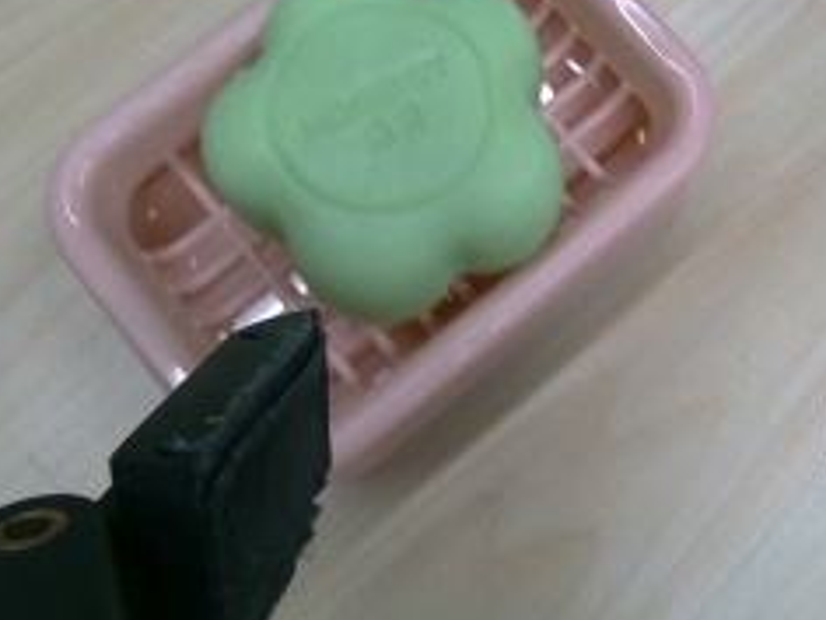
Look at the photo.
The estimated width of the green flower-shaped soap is 6.2 centimetres.
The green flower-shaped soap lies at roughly 12.8 centimetres from the camera.
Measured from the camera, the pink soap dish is 15.8 centimetres away.
